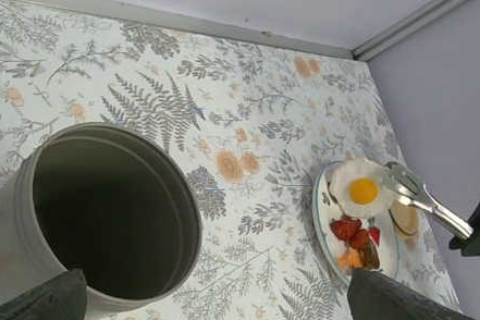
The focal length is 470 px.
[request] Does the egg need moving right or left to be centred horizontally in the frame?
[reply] Left
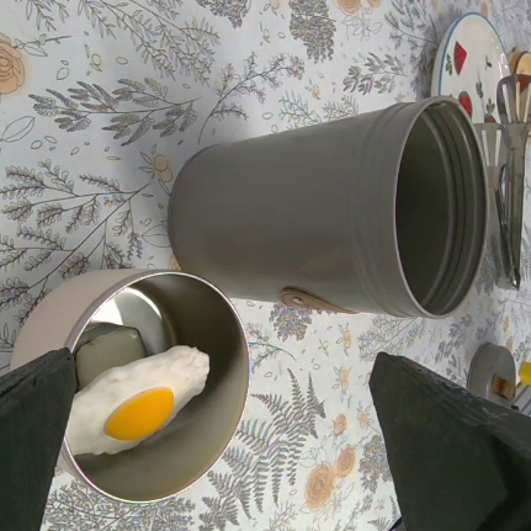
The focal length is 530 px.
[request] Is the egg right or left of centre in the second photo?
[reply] Left
